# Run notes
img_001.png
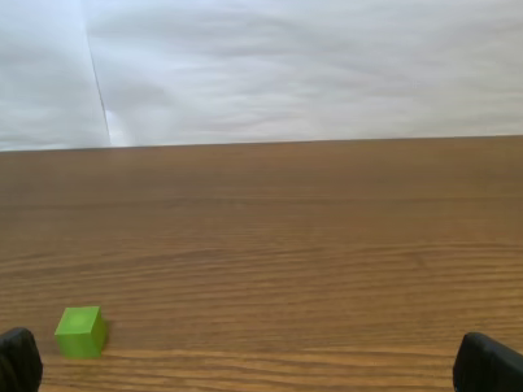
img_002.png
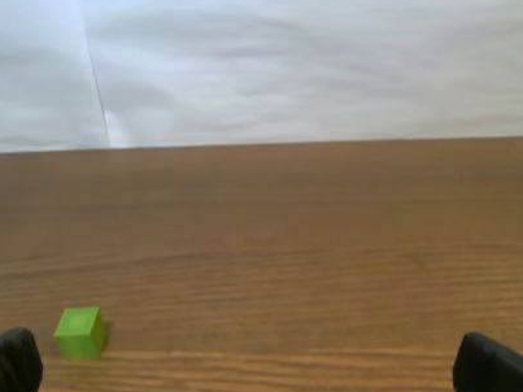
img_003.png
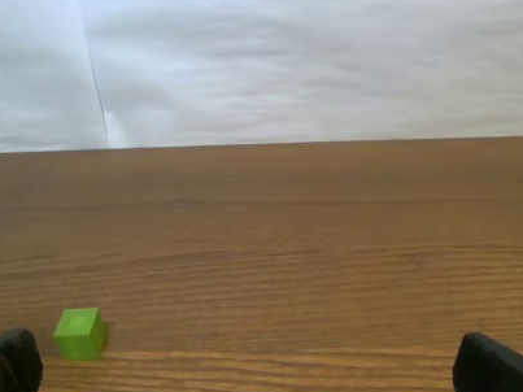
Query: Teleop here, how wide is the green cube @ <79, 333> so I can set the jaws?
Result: That'd be about 37 mm.
